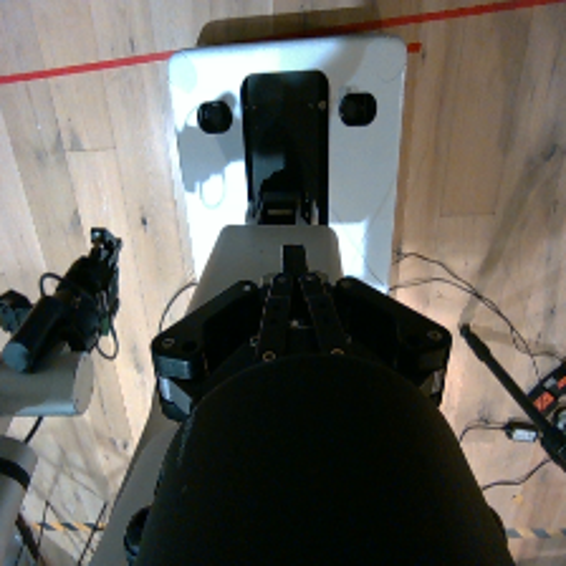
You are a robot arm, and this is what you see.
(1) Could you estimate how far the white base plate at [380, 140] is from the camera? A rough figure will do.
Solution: ~0.77 meters
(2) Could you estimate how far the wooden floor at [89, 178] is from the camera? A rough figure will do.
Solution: ~1.02 meters
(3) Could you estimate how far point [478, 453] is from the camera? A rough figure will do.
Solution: ~1.28 meters
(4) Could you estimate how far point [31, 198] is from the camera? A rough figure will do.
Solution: ~1.05 meters
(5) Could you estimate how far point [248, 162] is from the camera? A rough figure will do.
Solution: ~0.81 meters
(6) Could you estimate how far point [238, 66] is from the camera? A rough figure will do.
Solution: ~0.74 meters
